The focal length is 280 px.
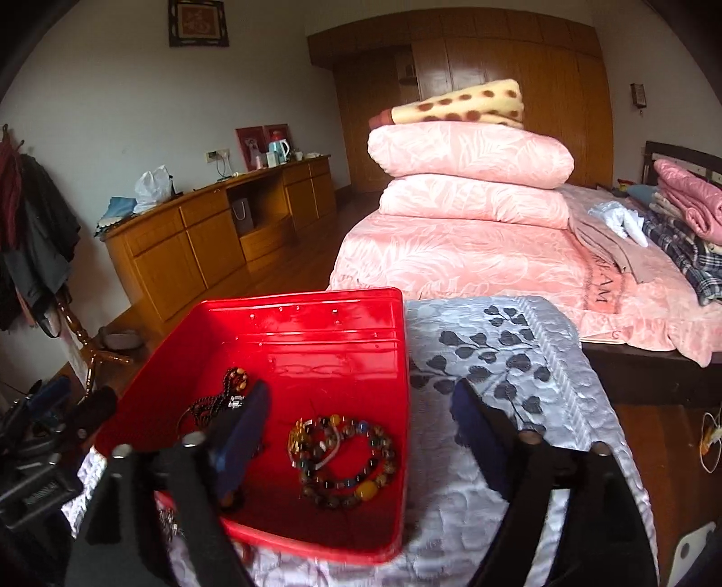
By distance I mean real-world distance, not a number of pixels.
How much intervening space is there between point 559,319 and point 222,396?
40.4cm

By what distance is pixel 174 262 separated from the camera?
1312 mm

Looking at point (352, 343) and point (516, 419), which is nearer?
point (516, 419)

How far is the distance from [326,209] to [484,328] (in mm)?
2674

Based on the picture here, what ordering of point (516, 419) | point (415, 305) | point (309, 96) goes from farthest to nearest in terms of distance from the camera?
point (309, 96) > point (415, 305) > point (516, 419)

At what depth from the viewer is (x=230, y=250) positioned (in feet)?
5.556

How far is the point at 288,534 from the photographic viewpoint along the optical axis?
0.461ft

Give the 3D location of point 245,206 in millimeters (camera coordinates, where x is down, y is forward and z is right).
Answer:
(-735, 1788, -838)

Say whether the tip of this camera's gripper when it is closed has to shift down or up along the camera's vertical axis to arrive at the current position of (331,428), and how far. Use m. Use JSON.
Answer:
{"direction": "down", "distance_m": 0.060}

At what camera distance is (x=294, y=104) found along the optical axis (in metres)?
2.552

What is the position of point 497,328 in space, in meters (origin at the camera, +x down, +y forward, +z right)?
(0.024, 0.298, 0.161)

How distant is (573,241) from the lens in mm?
615

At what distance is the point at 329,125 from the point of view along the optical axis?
10.610ft

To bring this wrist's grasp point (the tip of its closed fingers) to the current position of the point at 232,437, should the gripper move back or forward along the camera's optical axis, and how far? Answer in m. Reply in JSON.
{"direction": "back", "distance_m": 0.054}

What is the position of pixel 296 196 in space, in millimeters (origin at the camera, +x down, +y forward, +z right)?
(-976, 2257, -567)

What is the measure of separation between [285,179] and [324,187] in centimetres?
61.0

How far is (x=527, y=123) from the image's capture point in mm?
2139

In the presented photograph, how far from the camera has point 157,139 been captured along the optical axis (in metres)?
1.315

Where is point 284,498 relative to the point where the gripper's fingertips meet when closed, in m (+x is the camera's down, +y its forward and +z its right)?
(0.106, 0.037, -0.059)

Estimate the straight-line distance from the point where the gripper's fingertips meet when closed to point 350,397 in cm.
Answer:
12.7

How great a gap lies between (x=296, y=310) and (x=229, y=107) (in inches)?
103.07

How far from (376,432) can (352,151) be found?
419.3cm

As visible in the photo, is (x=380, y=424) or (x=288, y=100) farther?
(x=288, y=100)

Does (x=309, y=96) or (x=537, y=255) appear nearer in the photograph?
(x=537, y=255)

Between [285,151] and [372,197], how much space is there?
1719mm

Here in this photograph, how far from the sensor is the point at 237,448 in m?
0.076

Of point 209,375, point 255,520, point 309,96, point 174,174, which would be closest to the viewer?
point 255,520
